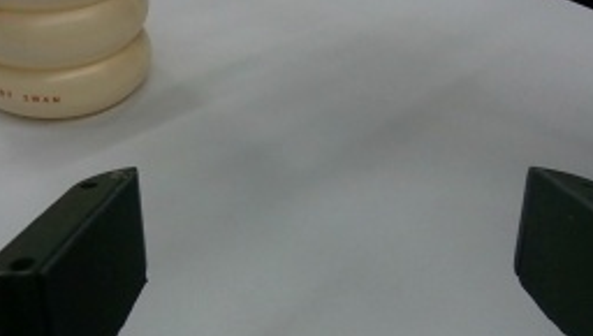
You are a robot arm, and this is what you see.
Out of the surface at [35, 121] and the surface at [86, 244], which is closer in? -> The surface at [86, 244] is closest.
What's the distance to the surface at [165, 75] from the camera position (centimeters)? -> Looks like 32.2cm.
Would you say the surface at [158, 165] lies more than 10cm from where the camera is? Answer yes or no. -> Yes
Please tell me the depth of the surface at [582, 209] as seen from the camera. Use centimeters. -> Roughly 8.4cm from the viewpoint.
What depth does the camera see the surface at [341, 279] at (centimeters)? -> The camera is 22.7cm from the surface at [341, 279].
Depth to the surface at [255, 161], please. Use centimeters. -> Somewhere near 27.6cm.
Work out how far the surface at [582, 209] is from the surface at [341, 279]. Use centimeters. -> About 15.2cm, straight-line.
